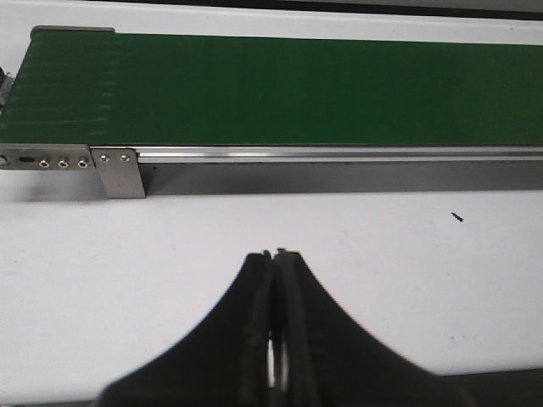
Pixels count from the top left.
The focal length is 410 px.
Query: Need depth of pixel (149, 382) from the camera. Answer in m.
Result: That's 0.058 m.
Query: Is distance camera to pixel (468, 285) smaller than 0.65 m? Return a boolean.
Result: True
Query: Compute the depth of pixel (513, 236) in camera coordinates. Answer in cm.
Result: I'd estimate 40.3 cm.
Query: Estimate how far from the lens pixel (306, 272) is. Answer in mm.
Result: 104 mm.
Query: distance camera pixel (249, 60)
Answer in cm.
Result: Pixel (249, 60) sits about 41.2 cm away.
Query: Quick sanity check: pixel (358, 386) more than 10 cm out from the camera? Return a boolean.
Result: False
